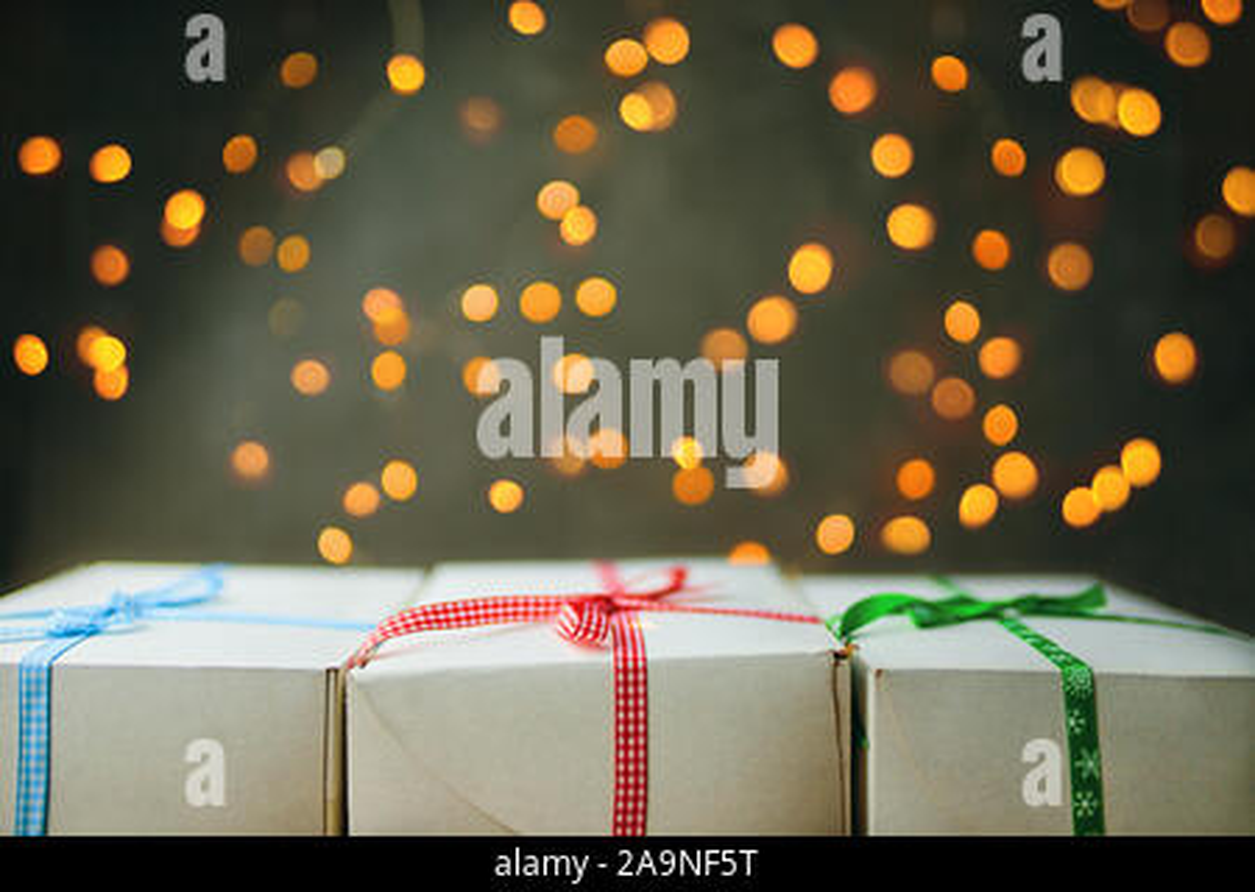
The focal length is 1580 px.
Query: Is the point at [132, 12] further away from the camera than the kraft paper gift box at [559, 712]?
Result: Yes
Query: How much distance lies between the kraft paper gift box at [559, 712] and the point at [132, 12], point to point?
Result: Roughly 41.3 centimetres
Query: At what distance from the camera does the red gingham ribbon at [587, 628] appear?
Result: Roughly 59.6 centimetres
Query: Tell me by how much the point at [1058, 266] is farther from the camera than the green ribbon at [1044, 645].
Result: Roughly 16.5 centimetres
